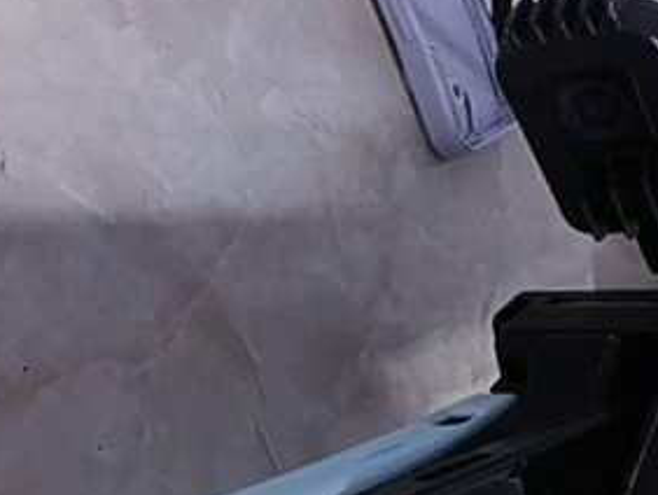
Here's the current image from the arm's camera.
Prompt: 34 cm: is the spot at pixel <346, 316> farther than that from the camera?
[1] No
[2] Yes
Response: [1]

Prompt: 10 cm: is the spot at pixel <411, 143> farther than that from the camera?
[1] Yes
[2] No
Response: [1]

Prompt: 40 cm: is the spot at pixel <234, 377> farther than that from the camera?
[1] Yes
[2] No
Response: [2]

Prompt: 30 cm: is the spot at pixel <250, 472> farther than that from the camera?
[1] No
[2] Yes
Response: [1]

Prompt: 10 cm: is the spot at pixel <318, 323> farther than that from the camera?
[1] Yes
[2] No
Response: [1]

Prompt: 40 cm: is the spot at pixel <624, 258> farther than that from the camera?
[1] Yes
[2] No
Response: [2]

